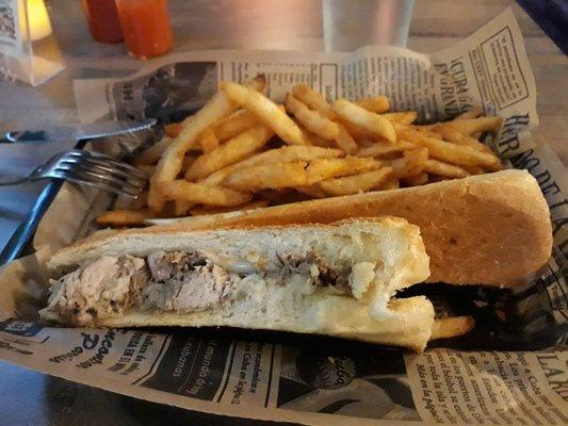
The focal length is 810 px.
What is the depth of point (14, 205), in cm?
42.9
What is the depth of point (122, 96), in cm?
46.3
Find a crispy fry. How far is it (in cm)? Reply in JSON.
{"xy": [275, 159], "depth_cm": 38.1}
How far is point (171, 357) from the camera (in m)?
0.32
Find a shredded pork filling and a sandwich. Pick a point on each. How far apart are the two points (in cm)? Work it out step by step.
Shredded pork filling: at (169, 283), depth ≈ 33.2 cm
Sandwich: at (252, 281), depth ≈ 33.0 cm
Gap across the image ≈ 3.4 cm
Depth gap = 33.2 - 33.0 = 0.2 cm
Total distance = √(gap across the image² + depth gap²) = √(3.4² + 0.2²) = 3.4 cm
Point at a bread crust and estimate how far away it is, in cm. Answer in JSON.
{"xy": [445, 224], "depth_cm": 35.9}
